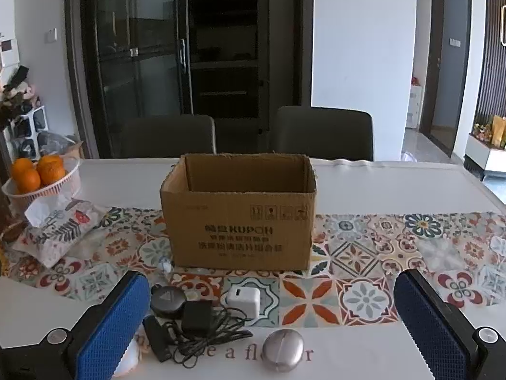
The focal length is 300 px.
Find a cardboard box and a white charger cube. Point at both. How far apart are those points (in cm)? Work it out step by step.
Cardboard box: pixel (230, 211), depth ≈ 42.5 cm
White charger cube: pixel (243, 297), depth ≈ 38.3 cm
Gap across the image ≈ 11.8 cm
Depth gap = 42.5 − 38.3 = 4.2 cm
Total distance = √(gap across the image² + depth gap²) = √(11.8² + 4.2²) = 12.5 cm
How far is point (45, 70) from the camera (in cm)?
151.9
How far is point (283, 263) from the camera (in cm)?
47.1
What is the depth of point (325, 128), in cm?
103.3
